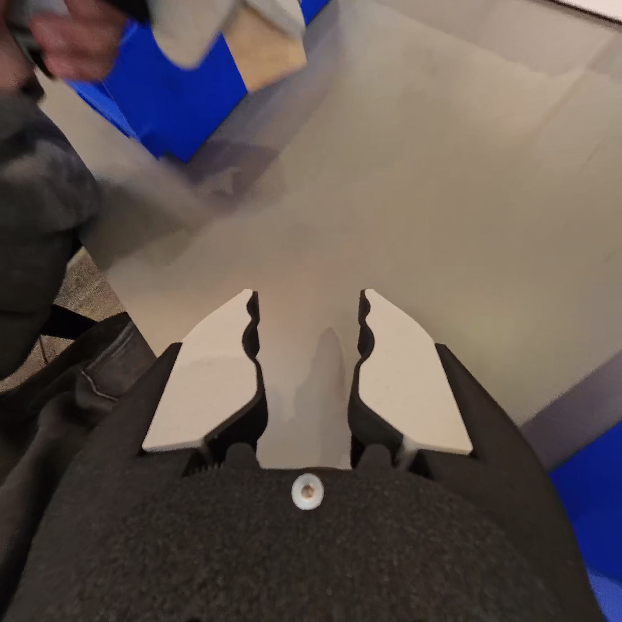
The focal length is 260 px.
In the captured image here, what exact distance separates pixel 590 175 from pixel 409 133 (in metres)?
0.14

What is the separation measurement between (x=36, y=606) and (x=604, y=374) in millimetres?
266

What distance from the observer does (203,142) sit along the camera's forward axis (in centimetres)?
29.7

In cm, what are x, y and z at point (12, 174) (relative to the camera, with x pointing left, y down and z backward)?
(25.0, -11.5, -21.9)

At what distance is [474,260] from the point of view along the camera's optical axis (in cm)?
20.4

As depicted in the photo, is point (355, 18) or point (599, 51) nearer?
point (599, 51)

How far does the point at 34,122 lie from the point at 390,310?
323 mm

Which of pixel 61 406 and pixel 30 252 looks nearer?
pixel 30 252

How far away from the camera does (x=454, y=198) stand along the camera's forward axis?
0.714 feet

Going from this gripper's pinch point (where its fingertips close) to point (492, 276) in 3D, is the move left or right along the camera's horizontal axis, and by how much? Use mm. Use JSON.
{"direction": "right", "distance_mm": 138}

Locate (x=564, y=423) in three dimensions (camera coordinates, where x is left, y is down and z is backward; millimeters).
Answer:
(-164, 73, -169)

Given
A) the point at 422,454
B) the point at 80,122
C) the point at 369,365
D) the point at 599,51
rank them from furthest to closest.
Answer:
the point at 80,122 → the point at 599,51 → the point at 369,365 → the point at 422,454

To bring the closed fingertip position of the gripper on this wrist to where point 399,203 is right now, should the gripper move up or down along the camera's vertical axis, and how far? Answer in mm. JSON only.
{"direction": "up", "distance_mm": 85}

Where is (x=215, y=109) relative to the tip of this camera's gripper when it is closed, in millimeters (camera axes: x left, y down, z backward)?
(103, -208, -138)

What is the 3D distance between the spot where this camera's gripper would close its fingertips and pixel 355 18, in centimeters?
34.2

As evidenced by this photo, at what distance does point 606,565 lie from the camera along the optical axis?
95mm

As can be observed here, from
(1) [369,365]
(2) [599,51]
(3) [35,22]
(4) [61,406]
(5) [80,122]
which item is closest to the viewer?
(1) [369,365]

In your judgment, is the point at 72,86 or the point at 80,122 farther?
the point at 80,122

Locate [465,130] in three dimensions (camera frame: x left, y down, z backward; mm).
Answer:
(-135, -158, -228)

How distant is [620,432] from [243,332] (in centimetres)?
22.2

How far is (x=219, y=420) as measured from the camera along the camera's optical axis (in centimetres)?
6.6

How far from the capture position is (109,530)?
0.05 metres

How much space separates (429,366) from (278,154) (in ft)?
0.88

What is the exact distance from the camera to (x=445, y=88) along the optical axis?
9.49 inches

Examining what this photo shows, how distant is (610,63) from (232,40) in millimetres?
298

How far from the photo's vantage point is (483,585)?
0.04 metres

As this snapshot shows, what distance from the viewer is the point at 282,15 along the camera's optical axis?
12.3 centimetres
